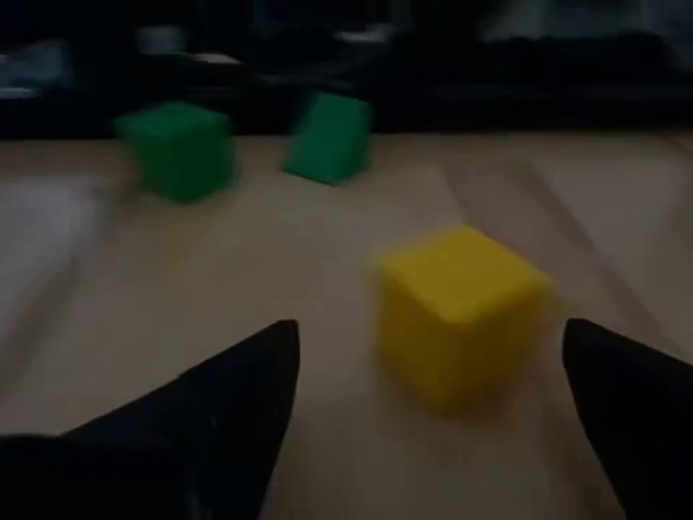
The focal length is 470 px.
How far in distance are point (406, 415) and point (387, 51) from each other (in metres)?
0.20

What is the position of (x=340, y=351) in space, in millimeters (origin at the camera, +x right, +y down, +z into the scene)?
(-2, 25, 129)

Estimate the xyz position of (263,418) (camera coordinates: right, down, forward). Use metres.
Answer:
(-0.015, 0.028, 0.085)

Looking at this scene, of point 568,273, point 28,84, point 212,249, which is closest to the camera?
point 568,273

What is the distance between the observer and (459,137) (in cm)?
25.4

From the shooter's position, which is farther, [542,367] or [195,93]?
[195,93]

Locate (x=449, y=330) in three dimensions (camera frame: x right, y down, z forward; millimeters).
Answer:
(21, 15, 95)

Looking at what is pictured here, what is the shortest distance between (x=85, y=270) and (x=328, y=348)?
0.305 ft

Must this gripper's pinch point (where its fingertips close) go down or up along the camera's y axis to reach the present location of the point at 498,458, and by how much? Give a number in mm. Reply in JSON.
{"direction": "down", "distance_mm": 24}

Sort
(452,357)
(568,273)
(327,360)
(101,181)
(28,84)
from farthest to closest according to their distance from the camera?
1. (28,84)
2. (101,181)
3. (568,273)
4. (327,360)
5. (452,357)

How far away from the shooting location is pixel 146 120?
198 mm

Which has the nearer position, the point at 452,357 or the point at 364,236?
the point at 452,357

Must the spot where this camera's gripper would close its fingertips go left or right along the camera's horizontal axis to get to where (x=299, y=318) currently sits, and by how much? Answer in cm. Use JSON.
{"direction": "left", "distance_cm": 3.5}

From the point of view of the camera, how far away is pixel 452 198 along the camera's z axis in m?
0.20

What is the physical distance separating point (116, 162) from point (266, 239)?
0.11m

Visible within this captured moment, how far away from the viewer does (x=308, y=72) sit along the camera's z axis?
0.842ft

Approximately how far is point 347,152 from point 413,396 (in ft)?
0.43

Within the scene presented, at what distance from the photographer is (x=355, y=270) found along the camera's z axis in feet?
0.52

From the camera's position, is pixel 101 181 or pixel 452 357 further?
pixel 101 181

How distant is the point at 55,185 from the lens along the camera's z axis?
0.22 metres

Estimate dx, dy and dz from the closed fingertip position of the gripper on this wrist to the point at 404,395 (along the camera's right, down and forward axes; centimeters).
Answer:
(-0.7, 1.4, 0.8)

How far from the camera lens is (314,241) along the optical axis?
0.574ft

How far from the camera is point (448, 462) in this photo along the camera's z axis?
0.328 feet

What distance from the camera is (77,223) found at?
0.19m

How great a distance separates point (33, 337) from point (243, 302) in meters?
0.06

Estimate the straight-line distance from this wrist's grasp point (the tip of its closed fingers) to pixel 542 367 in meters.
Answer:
0.03

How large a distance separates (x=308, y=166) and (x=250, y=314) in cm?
9.5
